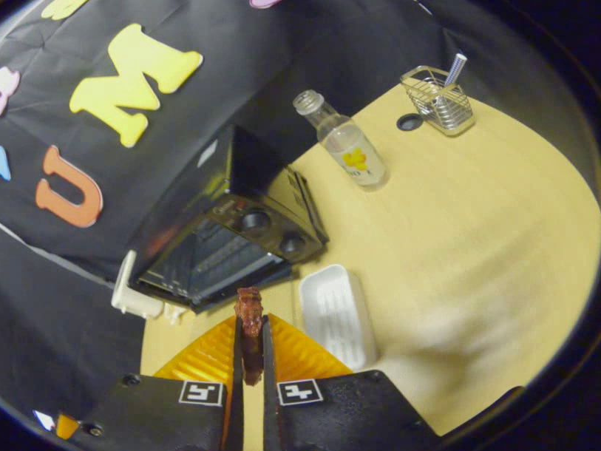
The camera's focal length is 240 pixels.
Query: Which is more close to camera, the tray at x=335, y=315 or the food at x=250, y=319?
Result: food
